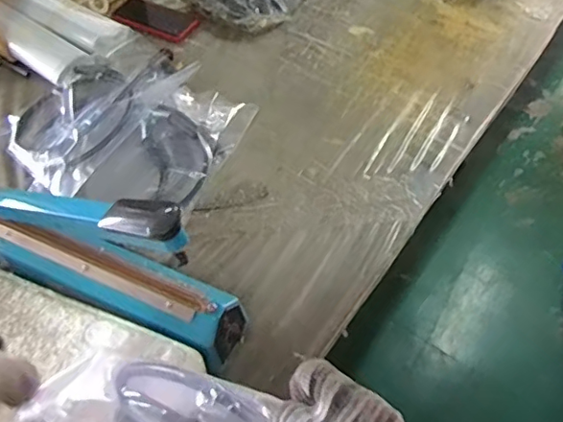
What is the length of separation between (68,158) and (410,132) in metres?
0.54

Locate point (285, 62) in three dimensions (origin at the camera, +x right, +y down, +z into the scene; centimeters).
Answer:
(0.7, -27.5, 101.6)

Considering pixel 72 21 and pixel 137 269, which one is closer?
pixel 137 269

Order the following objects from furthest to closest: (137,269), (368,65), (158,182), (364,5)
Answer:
(364,5), (368,65), (158,182), (137,269)

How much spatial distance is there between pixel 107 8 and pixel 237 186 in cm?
54.0

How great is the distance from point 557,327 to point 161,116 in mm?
1233

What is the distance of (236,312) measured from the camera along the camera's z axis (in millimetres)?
643

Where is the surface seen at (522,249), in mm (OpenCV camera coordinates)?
(729, 117, 1669)

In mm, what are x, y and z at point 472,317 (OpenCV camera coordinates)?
(522, 292, 1515)

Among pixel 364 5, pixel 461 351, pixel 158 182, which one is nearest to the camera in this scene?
pixel 158 182

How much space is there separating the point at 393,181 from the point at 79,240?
45.9 centimetres

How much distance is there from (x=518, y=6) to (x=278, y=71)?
544 millimetres

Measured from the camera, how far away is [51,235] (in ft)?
2.23

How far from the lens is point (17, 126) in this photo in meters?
0.89

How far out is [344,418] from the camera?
0.23 meters

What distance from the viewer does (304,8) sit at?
1.11 meters

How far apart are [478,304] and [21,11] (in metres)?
1.31

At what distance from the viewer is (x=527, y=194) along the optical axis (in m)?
1.79

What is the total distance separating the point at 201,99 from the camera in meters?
0.91

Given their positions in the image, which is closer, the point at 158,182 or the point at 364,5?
the point at 158,182

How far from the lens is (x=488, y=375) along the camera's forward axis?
1423 millimetres

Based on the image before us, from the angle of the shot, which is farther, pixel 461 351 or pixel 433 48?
pixel 461 351

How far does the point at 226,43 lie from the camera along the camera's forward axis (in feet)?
3.43
